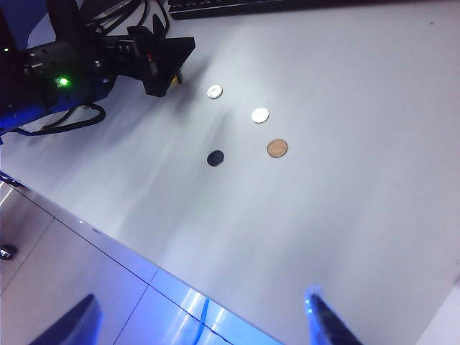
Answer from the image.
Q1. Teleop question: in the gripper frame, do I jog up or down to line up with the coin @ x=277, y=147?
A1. down

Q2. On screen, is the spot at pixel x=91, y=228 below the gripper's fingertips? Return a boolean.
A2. False

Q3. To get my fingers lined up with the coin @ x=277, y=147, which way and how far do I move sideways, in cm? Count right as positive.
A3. +4.6

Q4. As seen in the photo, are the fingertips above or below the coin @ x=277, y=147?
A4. Below

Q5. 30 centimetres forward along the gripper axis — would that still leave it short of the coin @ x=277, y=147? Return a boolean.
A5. False

